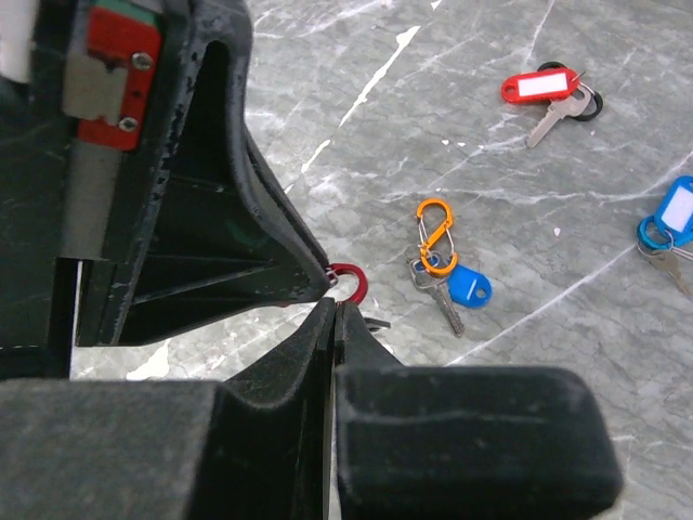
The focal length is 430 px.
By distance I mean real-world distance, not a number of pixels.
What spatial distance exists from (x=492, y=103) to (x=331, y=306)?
22.3cm

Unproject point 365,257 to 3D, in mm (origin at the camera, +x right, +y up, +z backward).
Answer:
(7, 0, -275)

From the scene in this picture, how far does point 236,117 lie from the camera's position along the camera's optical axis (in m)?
0.077

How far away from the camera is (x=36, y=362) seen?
3.61 inches

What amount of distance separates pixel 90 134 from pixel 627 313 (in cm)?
28.1

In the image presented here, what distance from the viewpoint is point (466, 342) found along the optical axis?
0.256 meters

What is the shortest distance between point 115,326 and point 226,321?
0.168 metres

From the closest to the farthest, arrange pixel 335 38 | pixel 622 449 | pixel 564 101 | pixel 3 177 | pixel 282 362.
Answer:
pixel 3 177, pixel 282 362, pixel 622 449, pixel 564 101, pixel 335 38

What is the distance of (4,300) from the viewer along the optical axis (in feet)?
0.256

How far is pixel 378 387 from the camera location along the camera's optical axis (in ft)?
0.126

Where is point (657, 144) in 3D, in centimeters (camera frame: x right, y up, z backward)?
(19.9, 7.4, -27.6)

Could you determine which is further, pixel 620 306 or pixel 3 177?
pixel 620 306

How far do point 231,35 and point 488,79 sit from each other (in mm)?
277

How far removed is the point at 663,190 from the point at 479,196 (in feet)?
0.380

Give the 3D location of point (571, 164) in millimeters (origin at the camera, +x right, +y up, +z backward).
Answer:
(143, 61, -279)

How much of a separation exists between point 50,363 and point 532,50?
1.095 feet

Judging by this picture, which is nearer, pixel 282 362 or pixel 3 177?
pixel 3 177

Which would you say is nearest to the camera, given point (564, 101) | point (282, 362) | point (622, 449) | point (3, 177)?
point (3, 177)

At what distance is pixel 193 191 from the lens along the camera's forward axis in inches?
3.78

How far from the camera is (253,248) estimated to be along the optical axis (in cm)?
13.0

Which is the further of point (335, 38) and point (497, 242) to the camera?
point (335, 38)

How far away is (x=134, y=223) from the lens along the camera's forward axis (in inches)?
3.13

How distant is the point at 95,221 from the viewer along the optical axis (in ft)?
0.248
